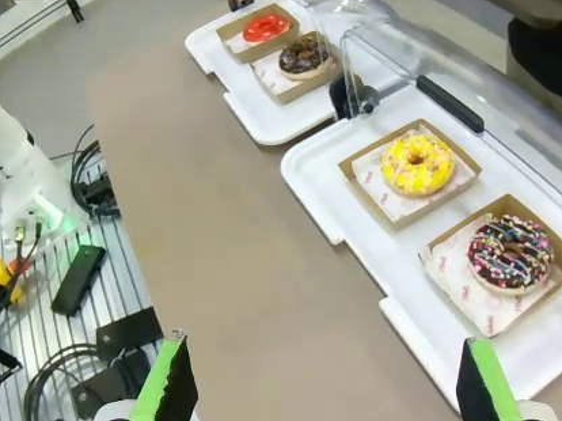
As for pixel <280, 59> and pixel <114, 219>, the farther away is pixel <114, 219>.
The front-to-back separation from pixel <304, 346> back to pixel <200, 169> is 22.9 cm.
Of the pair pixel <520, 139> and pixel <387, 162>, the one farther out is pixel <387, 162>.
The depth of pixel <312, 143> is 70.2 cm.
The 3D distance between pixel <312, 143> and pixel <114, 219> comes to 49.5 cm.
